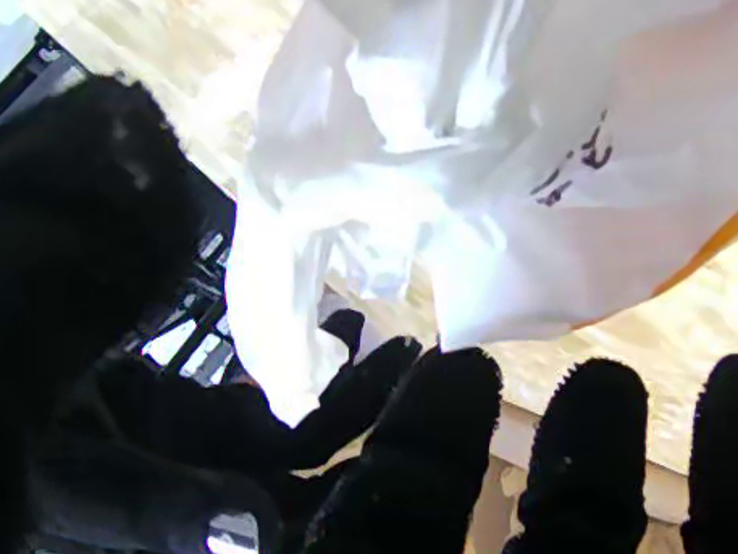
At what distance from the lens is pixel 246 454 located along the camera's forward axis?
11.66 inches

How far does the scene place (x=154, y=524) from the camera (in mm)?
239

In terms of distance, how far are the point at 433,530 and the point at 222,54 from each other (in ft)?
1.409

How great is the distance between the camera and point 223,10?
449mm

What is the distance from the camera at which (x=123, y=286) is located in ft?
0.243

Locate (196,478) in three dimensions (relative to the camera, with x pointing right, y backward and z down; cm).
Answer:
(-4.6, -24.2, 5.5)

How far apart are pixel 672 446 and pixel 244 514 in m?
0.391

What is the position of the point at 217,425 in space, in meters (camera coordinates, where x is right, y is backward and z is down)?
(-0.051, -0.305, 0.051)

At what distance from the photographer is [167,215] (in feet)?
0.257

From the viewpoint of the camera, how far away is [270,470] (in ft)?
0.946

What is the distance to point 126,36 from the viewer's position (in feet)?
1.993

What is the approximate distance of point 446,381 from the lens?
133 millimetres

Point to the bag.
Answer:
[549,33]
